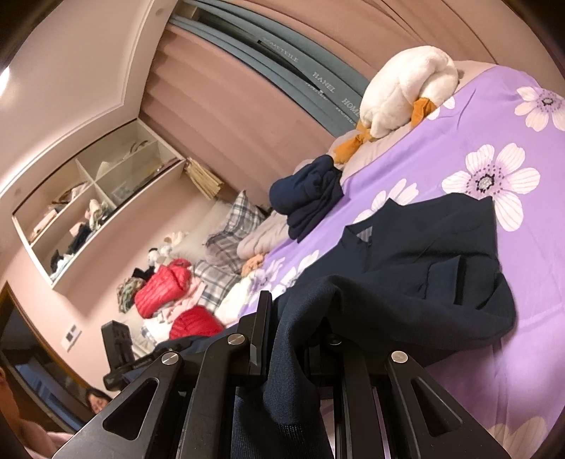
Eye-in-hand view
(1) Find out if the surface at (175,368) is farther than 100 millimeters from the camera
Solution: No
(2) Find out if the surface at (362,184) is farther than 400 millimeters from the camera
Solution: Yes
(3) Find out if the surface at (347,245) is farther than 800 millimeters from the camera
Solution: No
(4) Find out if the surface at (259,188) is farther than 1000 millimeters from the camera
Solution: Yes
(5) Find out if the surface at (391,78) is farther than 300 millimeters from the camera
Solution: Yes
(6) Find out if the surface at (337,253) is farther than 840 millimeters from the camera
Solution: No
